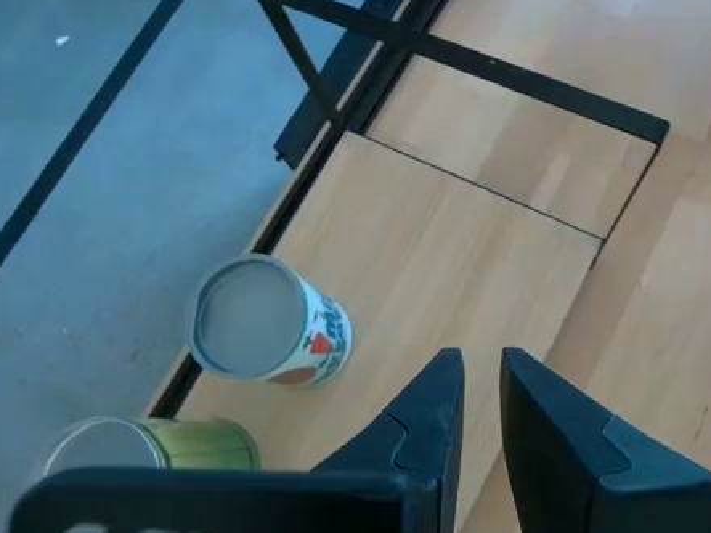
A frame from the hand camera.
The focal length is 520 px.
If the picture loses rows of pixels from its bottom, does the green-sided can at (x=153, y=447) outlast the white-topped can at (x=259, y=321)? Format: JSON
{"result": "no"}
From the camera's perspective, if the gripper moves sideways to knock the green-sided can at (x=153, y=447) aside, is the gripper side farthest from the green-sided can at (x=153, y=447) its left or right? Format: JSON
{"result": "right"}
